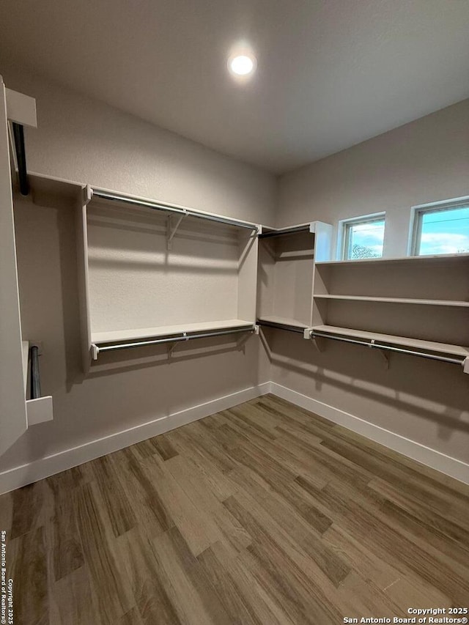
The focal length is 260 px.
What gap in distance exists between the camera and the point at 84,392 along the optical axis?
6.67ft

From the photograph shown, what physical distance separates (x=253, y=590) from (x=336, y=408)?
1.81 meters

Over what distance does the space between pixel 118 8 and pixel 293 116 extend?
130 centimetres

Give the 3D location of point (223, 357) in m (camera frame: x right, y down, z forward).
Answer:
(-0.13, 0.51, 2.88)

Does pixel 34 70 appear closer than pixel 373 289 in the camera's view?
Yes

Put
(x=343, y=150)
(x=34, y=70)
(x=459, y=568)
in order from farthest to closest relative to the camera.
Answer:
(x=343, y=150)
(x=34, y=70)
(x=459, y=568)

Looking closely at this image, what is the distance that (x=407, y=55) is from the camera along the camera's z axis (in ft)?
4.85

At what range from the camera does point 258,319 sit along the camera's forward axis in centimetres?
308

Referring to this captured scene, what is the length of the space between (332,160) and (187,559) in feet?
11.0

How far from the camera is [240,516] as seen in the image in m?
1.61

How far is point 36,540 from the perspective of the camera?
1434 mm

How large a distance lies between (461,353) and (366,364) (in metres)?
0.83

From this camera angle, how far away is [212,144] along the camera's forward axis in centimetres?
249

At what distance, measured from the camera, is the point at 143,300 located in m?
2.27

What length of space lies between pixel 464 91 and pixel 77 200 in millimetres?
2747

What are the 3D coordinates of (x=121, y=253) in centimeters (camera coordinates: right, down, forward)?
(-93, -49, 213)

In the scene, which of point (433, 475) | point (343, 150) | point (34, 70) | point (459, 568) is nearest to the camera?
point (459, 568)

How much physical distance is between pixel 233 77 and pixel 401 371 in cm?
256

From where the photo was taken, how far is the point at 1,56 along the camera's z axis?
61.7 inches

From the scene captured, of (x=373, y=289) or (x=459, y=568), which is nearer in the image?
(x=459, y=568)

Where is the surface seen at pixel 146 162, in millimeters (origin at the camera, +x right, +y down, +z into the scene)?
(-743, -1264, 2176)

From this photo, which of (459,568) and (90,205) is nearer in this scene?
(459,568)

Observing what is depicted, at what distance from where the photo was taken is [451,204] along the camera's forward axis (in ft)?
6.48
